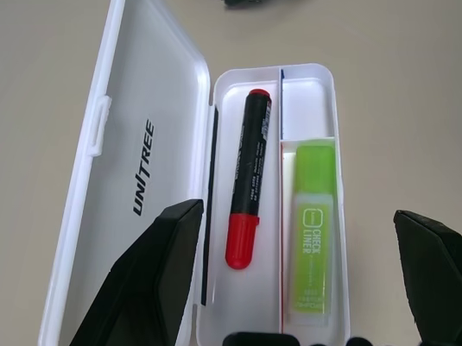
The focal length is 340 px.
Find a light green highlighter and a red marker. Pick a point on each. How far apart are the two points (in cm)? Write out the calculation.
Light green highlighter: pixel (311, 229), depth ≈ 20.4 cm
Red marker: pixel (244, 181), depth ≈ 21.6 cm
Difference in the image plane ≈ 5.0 cm
Depth difference = 21.6 − 20.4 = 1.2 cm
Straight-line distance = √(difference in the image plane² + depth difference²) = √(5.0² + 1.2²) = 5.1 cm
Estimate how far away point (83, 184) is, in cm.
13.6
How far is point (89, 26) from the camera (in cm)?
30.0
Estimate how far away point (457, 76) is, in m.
0.233
